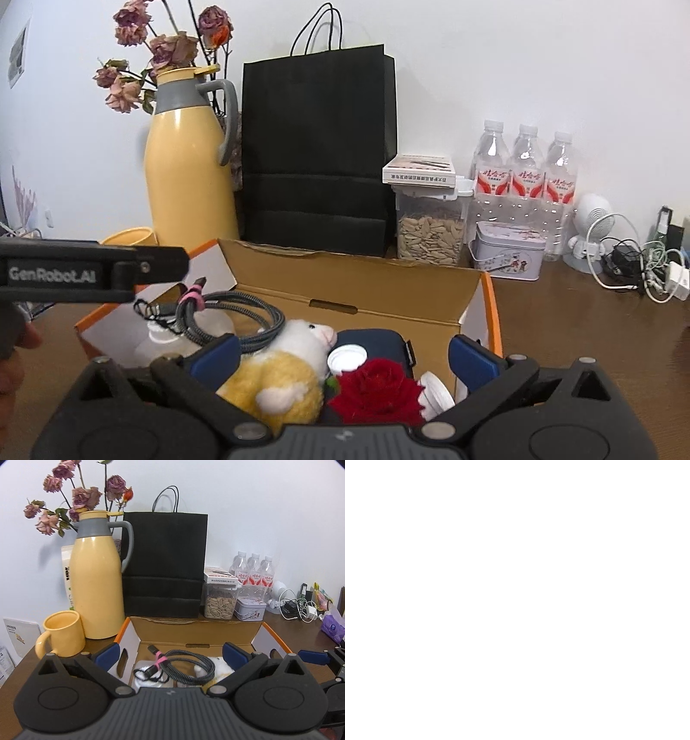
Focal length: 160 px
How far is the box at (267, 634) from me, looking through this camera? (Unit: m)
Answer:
0.324 m
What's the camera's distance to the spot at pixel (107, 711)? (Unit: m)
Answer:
0.044 m
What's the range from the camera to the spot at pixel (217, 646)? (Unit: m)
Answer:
0.377 m
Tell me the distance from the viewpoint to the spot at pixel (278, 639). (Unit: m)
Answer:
0.285 m
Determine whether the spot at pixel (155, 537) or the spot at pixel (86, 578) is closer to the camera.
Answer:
The spot at pixel (86, 578)
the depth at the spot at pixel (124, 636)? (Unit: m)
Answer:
0.295 m
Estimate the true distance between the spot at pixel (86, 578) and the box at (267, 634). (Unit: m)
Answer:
0.432 m
